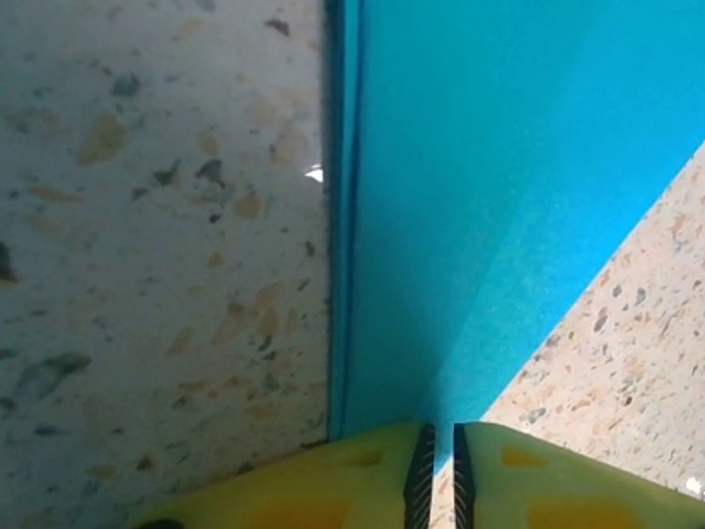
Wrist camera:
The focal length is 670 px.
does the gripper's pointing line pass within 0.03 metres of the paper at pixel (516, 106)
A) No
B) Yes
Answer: A) No
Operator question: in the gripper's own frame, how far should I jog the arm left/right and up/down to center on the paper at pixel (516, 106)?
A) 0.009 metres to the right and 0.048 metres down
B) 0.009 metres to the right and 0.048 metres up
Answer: B) 0.009 metres to the right and 0.048 metres up
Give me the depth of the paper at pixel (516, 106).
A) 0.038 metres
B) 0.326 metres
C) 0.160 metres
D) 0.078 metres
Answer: D) 0.078 metres
